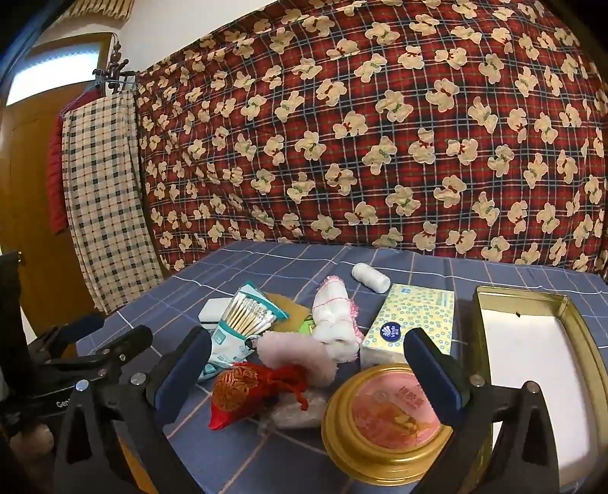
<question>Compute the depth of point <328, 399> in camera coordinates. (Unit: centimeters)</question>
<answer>Roughly 21.3cm.</answer>
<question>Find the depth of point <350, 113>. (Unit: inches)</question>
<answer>Roughly 16.4in from the viewpoint.</answer>
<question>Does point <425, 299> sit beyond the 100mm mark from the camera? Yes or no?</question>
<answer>Yes</answer>
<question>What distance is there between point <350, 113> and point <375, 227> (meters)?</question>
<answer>Straight line: 0.265m.</answer>
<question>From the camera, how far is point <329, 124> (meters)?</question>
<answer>The camera is 0.447m from point <329, 124>.</answer>
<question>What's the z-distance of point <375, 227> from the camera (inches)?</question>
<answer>Estimated at 20.7in.</answer>
